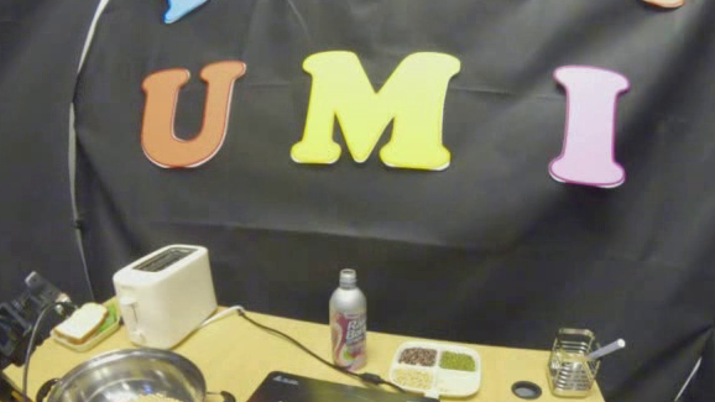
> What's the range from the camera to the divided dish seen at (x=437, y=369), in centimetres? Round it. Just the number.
63
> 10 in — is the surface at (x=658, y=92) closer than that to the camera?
No.
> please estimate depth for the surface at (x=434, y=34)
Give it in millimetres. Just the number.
844
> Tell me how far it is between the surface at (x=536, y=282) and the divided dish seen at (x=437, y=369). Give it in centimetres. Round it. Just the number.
34
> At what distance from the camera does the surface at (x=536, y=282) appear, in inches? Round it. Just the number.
32
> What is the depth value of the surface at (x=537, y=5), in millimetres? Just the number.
760
